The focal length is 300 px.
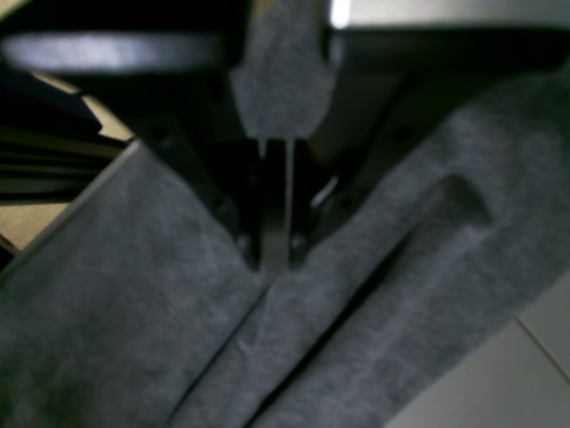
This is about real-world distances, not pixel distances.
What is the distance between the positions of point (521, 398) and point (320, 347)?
3.76 inches

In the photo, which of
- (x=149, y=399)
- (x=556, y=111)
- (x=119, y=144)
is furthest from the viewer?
(x=119, y=144)

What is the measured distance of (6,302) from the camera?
176 mm

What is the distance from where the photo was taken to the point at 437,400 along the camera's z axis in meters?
0.155

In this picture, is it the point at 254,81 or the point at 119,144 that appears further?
the point at 119,144

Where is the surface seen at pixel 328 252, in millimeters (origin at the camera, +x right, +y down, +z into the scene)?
(20, 18, 138)

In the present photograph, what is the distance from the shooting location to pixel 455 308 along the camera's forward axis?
0.140 metres

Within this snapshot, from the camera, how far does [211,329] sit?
0.544ft

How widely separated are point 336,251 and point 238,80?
3.64 inches

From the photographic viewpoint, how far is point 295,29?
13.6cm

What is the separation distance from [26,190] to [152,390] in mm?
217

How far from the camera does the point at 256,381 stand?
0.154 meters

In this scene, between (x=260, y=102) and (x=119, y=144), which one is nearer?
(x=260, y=102)

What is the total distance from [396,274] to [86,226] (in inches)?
6.27

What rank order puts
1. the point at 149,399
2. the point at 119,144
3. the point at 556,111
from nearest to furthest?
1. the point at 556,111
2. the point at 149,399
3. the point at 119,144

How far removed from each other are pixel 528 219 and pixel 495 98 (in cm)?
4.8

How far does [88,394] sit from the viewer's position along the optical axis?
178mm

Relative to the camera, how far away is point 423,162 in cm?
13.3

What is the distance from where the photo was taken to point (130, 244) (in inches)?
6.50

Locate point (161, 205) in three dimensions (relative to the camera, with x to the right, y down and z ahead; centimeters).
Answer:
(-6.5, -0.4, 16.0)

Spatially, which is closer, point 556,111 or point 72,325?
point 556,111

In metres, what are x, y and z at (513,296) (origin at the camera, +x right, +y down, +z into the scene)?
(0.092, 0.033, 0.129)

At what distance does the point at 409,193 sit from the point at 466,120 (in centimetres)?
3.5
